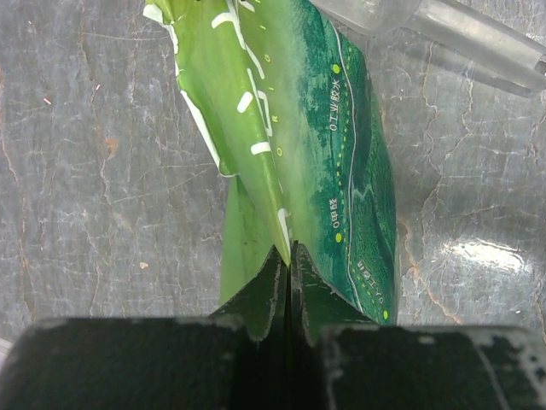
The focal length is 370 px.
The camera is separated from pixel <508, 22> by 26.7 centimeters.
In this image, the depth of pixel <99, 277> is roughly 40.8 centimeters.
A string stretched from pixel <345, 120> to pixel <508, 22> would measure 19.1 centimeters.
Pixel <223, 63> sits 12.6 centimeters from the camera.
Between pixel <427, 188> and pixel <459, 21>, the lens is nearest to pixel <459, 21>.
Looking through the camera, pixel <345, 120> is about 18.3 centimeters away.
